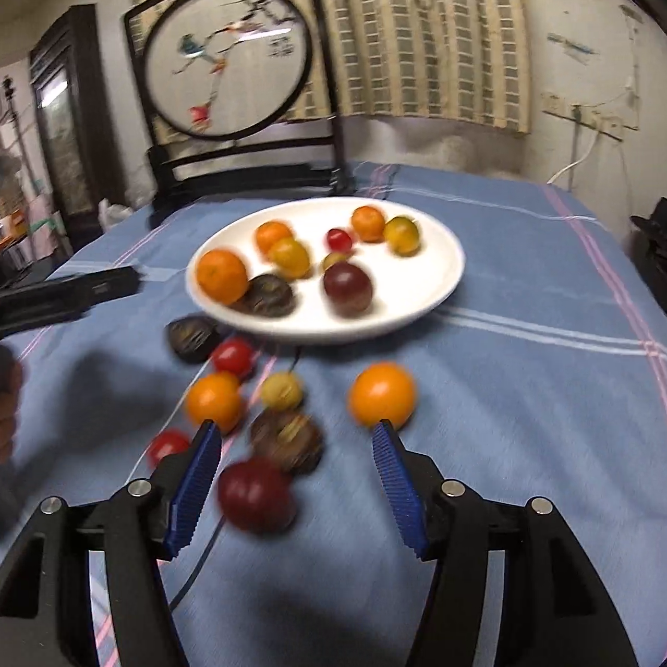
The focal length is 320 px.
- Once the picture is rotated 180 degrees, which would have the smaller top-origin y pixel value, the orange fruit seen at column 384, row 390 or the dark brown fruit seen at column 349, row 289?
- the orange fruit
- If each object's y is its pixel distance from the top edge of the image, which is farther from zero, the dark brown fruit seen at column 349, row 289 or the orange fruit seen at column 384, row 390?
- the orange fruit
